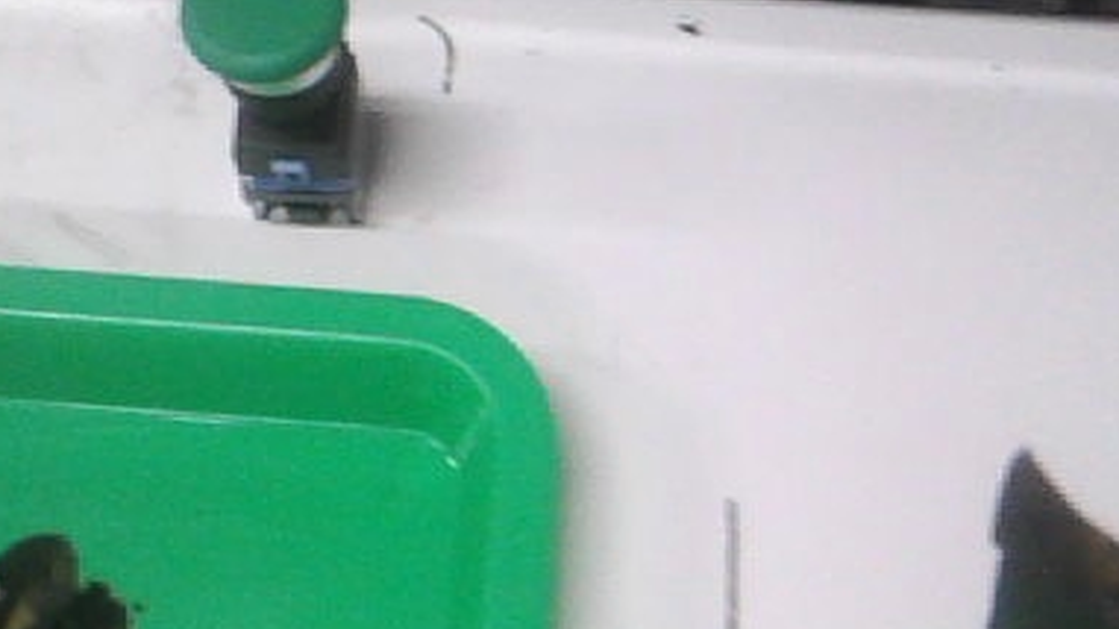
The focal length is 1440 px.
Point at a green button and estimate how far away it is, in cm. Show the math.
Location: (268, 4)
Edge pixels: (183, 16), (345, 16)
Span in pixels = 345 - 183 = 162 px
True span ~ 3.5 cm
Depth = focal length * true span / span in pixels = 1440 * 3.5 / 162 = 31.1 cm
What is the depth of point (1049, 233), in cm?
37.7
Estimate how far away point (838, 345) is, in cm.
36.3
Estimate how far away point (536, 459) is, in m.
0.32
